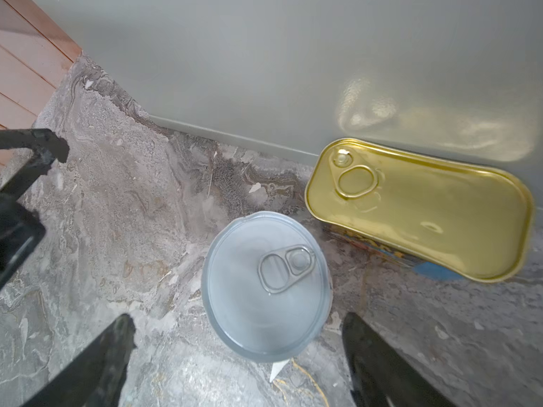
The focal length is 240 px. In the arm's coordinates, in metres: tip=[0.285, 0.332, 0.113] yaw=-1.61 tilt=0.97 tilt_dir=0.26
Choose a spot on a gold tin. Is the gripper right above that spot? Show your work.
Gold tin: pixel (450, 213)
Where the gripper would land: (263, 321)
Offset right in the picture ≈ 0.100 m
Offset up in the picture ≈ 0.046 m
Picture right, in the arm's axes = (cos(yaw), sin(yaw)) = (cos(-1.61), sin(-1.61)) = (-0.039, -0.999)
Picture up, in the arm's axes = (-sin(yaw), cos(yaw)) = (0.999, -0.039)
Move = offset right × picture right + offset up × picture up = 0.100 × (-0.039, -0.999) + 0.046 × (0.999, -0.039) = (0.042, -0.102) m
New position = tip + move = (0.285, 0.332) + (0.042, -0.102) = (0.327, 0.230) m
Distance to move = √(0.042² + (-0.102)²) = 0.110 m
Lined up (within 0.02 m)? 0.110 ≥ 0.02, so no
